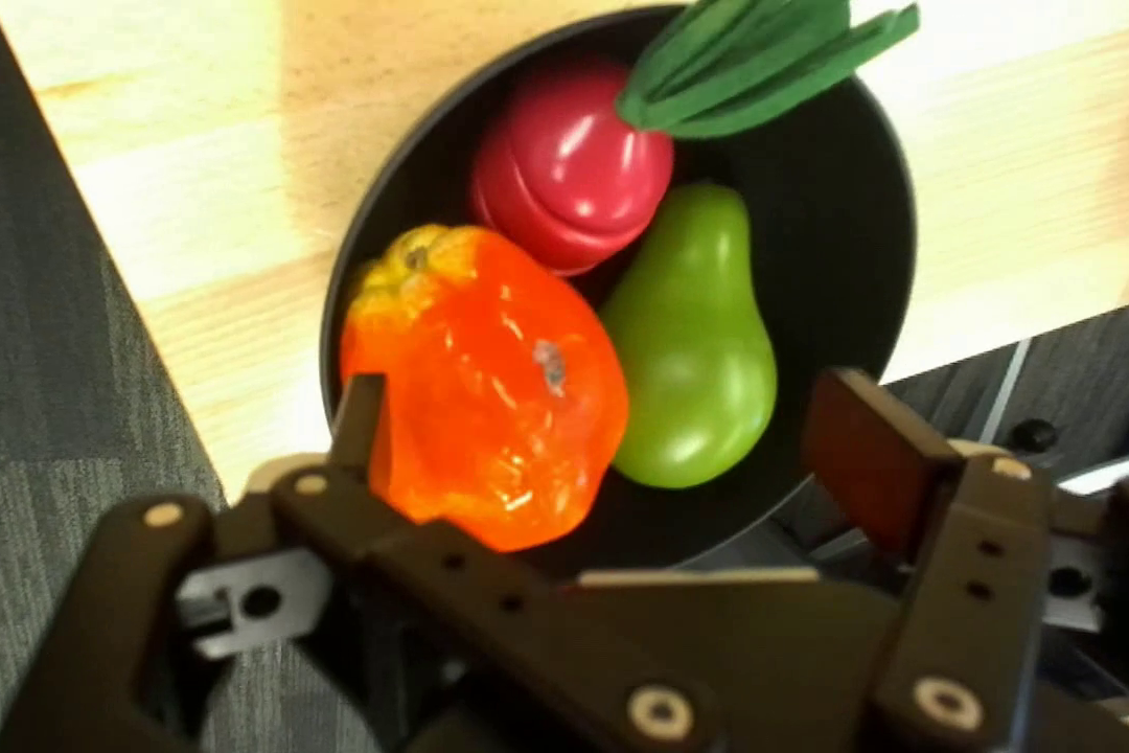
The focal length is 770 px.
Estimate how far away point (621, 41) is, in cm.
19.1
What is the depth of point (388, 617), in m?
0.090
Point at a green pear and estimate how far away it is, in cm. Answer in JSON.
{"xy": [697, 356], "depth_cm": 23.6}
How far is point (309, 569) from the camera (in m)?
0.106
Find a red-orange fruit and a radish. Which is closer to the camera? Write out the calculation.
Red-orange fruit: at (492, 387), depth ≈ 17.5 cm
Radish: at (582, 157), depth ≈ 19.6 cm
Compare the depths: 17.5 < 19.6
Answer: red-orange fruit
